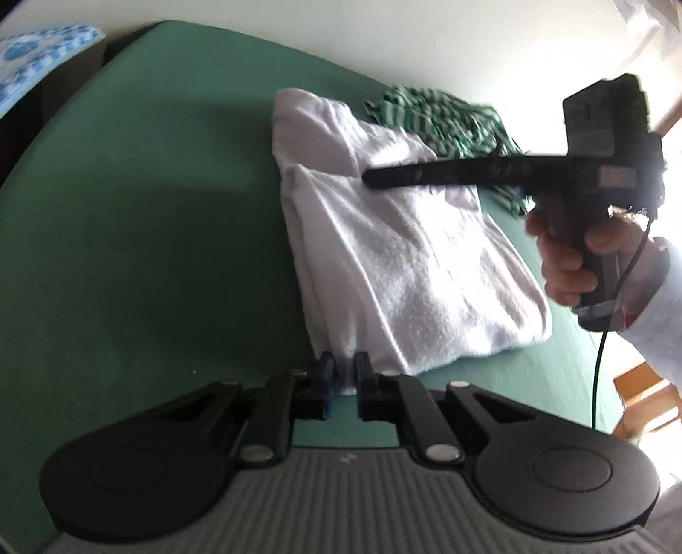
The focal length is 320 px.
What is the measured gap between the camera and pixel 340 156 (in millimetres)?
246

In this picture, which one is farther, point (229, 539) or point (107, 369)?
point (107, 369)

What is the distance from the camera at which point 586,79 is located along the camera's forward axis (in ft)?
2.18

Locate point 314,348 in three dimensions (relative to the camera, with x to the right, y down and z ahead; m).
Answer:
(-0.018, 0.034, 0.161)

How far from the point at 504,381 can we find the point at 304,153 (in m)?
0.26

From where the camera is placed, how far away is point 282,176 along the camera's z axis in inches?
9.27

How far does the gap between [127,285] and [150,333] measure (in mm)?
29

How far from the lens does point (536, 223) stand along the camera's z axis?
0.665ft

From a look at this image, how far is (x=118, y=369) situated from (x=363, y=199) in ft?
0.58

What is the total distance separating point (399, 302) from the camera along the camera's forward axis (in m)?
0.17

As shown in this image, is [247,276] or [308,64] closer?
[247,276]

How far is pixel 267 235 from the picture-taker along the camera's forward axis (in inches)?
7.84

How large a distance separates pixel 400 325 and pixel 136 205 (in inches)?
6.75

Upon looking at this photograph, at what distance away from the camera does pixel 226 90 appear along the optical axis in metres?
0.29

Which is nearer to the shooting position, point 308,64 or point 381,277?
point 381,277

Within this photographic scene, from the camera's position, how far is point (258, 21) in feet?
1.44

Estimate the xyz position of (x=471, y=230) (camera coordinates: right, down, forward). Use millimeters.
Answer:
(118, -50, 292)

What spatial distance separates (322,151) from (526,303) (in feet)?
0.76

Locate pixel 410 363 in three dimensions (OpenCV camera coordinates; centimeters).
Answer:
(3.2, 4.3, 16.5)

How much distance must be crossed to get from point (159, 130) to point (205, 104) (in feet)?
0.24

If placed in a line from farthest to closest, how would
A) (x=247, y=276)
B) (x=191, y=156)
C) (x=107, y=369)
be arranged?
(x=191, y=156), (x=247, y=276), (x=107, y=369)

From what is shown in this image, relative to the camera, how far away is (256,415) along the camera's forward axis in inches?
2.97

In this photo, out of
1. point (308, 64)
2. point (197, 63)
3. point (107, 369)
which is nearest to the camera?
point (107, 369)
